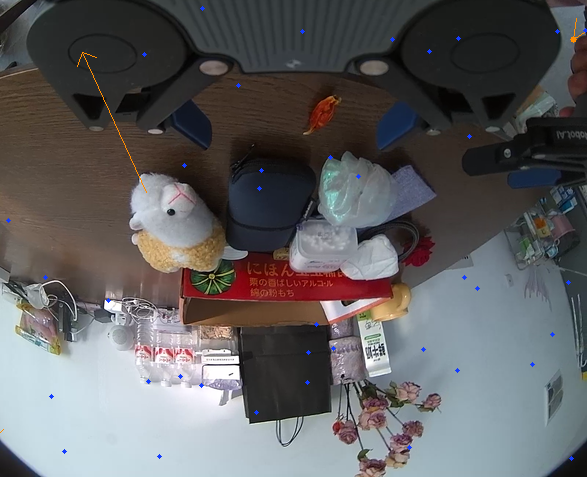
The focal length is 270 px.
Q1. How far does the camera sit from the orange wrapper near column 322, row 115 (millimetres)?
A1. Roughly 182 millimetres.

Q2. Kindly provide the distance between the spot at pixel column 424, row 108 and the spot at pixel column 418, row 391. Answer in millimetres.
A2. Somewhere around 824 millimetres.

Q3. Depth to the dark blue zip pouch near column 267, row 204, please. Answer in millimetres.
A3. It's about 231 millimetres away.

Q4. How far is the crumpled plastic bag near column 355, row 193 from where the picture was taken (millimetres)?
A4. 199 millimetres.

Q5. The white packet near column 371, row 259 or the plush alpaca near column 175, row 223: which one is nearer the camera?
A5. Should be the plush alpaca.

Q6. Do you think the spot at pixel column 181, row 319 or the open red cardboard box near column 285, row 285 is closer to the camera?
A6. The open red cardboard box near column 285, row 285 is closer to the camera.

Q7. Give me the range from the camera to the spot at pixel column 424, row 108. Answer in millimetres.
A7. Maybe 71 millimetres.

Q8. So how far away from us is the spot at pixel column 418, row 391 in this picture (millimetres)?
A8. It's about 600 millimetres away.

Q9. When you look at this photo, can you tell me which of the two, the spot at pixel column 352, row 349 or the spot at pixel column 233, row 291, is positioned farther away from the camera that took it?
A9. It would be the spot at pixel column 352, row 349.

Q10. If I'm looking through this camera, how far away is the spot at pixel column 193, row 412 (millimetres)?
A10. Approximately 612 millimetres.

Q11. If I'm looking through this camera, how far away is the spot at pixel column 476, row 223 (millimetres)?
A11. 390 millimetres or so.

